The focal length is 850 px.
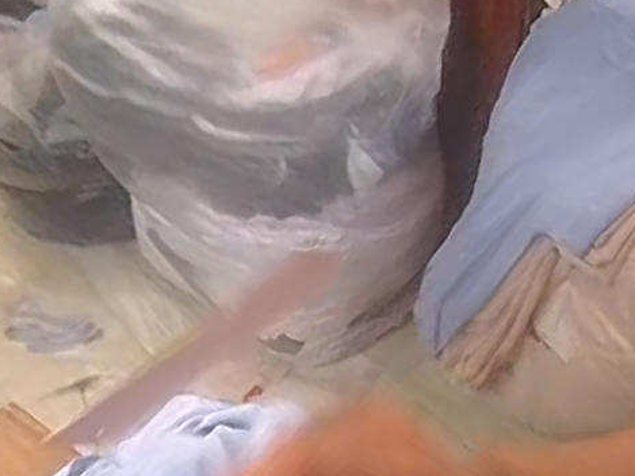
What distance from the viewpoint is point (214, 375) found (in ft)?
4.752

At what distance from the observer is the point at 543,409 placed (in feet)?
4.207

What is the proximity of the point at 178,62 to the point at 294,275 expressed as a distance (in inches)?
14.06

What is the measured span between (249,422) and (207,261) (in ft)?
2.526

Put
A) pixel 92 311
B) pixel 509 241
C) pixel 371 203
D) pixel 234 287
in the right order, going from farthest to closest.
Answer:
pixel 92 311
pixel 234 287
pixel 371 203
pixel 509 241

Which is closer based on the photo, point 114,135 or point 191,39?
point 191,39

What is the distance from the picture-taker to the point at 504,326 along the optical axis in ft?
4.069

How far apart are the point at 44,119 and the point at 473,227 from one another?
2.604ft

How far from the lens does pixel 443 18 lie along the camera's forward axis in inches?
47.75

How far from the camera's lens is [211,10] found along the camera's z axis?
3.931 ft

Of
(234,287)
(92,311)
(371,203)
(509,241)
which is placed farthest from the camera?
(92,311)

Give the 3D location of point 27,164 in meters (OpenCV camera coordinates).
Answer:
(-0.499, -0.124, 1.577)

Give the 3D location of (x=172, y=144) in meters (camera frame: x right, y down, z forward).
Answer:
(-0.208, -0.134, 1.295)

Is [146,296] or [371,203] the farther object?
[146,296]

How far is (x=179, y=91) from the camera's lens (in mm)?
1270

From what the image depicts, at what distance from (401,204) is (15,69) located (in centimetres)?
72.6

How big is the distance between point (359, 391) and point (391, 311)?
149 millimetres

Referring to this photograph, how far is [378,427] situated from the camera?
29.3 cm

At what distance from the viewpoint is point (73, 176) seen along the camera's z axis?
1567mm

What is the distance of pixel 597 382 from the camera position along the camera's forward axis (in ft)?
3.849

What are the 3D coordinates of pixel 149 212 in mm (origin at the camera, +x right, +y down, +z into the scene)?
(-279, -39, 1488)

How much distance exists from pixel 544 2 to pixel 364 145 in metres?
0.325

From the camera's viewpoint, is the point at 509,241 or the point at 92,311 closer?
the point at 509,241
